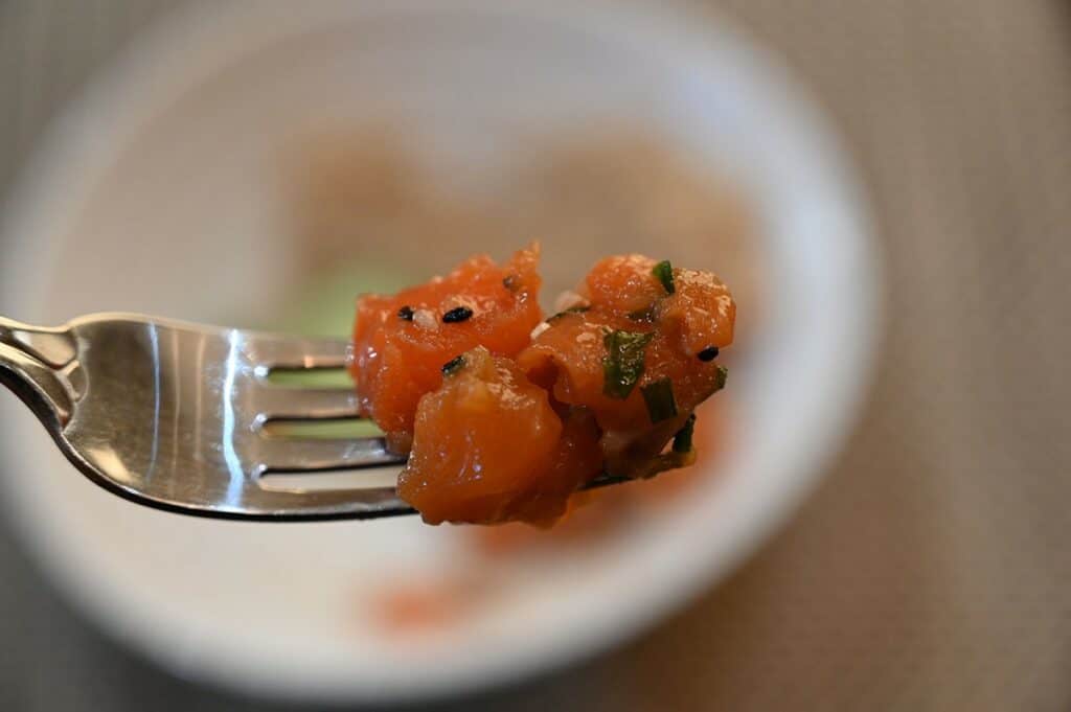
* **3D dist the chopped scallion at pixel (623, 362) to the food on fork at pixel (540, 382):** 1.1 cm
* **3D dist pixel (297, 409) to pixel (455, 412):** 3.4 cm
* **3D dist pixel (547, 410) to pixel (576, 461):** 1.0 cm
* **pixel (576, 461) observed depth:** 14.3 cm
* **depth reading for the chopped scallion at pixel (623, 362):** 13.5 cm
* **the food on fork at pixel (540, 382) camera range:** 14.1 cm
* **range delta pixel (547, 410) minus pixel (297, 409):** -2.4 cm
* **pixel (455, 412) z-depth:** 13.5 cm
